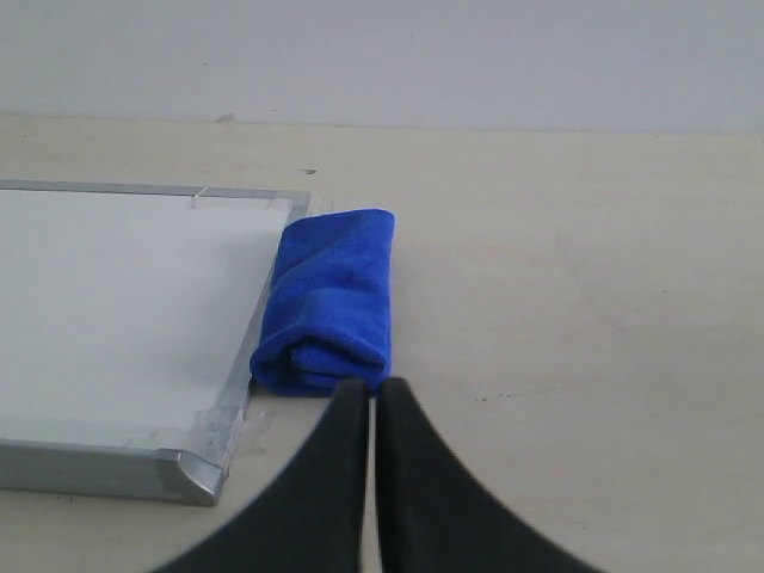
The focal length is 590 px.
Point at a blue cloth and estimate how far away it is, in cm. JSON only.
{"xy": [325, 334], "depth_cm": 33.1}
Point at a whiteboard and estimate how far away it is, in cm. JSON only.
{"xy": [134, 287], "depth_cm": 43.2}
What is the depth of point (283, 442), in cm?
32.6
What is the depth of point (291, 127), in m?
0.68
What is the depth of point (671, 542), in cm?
27.7
